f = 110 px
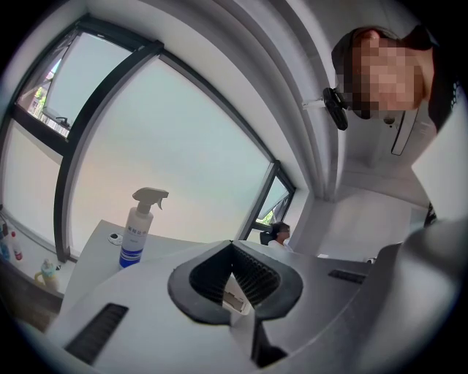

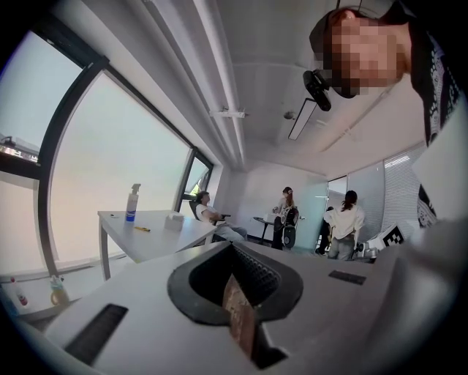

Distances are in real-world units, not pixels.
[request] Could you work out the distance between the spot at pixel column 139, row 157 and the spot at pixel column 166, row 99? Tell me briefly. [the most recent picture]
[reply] Approximately 25.3 in.
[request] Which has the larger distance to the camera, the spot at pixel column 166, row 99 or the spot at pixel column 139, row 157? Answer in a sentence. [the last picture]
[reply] The farther one is the spot at pixel column 139, row 157.
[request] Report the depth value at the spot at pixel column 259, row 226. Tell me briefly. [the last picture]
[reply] I'd estimate 117.0 in.
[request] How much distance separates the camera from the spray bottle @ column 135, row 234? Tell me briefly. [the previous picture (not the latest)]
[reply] I'd say 7.8 in.
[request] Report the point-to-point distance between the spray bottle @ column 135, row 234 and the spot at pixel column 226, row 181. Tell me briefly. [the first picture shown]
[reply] I get 33.5 in.
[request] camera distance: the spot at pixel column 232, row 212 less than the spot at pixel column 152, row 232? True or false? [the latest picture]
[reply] False
